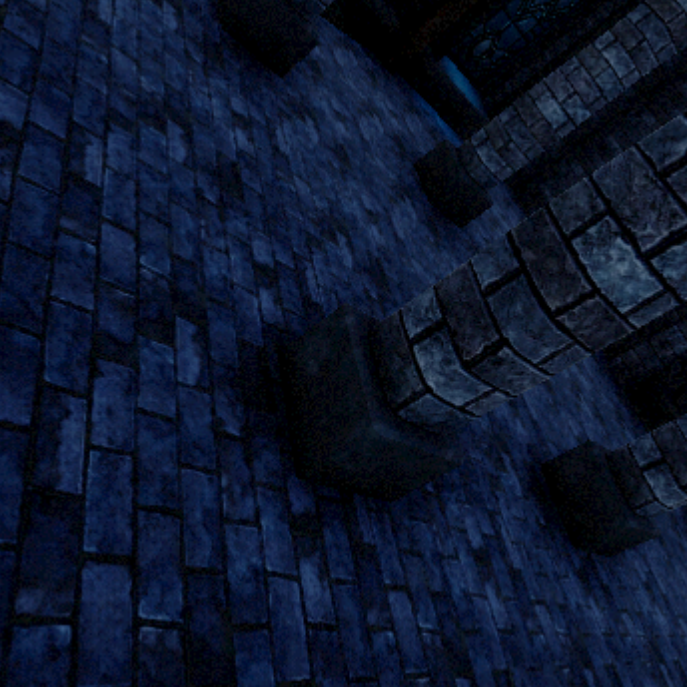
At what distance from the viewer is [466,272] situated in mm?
2778

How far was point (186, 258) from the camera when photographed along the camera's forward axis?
320cm

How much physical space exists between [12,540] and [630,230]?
226cm

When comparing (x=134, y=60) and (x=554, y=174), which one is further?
(x=554, y=174)

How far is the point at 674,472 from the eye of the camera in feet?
15.7

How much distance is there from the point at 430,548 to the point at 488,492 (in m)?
1.05

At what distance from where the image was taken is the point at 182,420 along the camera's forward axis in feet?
8.62

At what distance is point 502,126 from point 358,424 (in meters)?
5.32

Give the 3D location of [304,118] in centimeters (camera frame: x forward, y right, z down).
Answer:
(556, -34, -201)

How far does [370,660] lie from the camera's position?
2.74 meters

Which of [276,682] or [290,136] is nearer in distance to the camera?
[276,682]

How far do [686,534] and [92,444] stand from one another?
8.19 metres

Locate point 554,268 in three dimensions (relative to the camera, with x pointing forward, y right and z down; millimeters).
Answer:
(2471, 836, -303)

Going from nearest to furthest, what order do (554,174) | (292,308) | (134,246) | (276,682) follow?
(276,682), (134,246), (292,308), (554,174)

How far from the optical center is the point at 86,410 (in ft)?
7.57

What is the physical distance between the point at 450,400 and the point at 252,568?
3.46ft

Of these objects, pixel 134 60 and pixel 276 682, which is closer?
pixel 276 682

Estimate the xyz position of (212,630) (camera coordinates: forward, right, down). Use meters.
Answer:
(2.25, -0.43, 0.95)

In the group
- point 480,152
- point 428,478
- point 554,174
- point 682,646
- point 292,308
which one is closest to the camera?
point 428,478

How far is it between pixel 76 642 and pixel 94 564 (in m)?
0.22

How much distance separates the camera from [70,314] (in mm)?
2469

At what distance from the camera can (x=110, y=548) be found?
2.12m

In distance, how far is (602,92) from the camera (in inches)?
257
